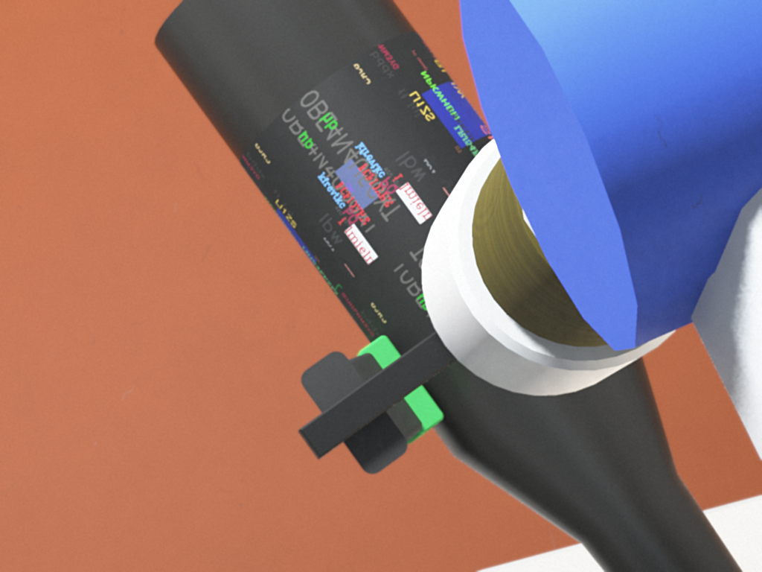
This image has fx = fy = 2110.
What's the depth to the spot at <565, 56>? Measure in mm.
285
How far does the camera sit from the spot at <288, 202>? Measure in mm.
558
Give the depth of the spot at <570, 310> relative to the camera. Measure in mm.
403
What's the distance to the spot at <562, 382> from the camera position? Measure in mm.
465
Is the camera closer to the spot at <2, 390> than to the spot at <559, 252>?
No
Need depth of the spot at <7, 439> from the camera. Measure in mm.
1581
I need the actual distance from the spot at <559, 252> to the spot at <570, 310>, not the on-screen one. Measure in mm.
75
